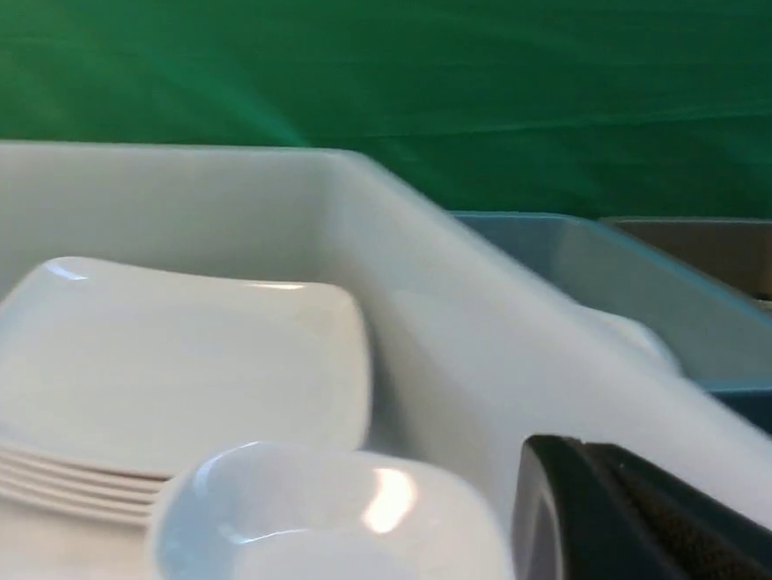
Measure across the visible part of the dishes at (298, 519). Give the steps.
Real span: about 12.6 cm
Opposite edges: (156, 519), (496, 519)
Apparent span = 496 - 156 = 340 px
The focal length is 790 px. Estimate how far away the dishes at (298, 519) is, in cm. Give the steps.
Depth = focal length * real span / apparent span = 790 * 12.6 / 340 = 29.3 cm
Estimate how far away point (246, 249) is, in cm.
61.4
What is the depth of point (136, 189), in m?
0.576
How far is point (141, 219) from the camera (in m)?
0.586
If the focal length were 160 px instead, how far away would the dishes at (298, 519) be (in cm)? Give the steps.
Depth = focal length * real span / apparent span = 160 * 12.6 / 340 = 5.9 cm
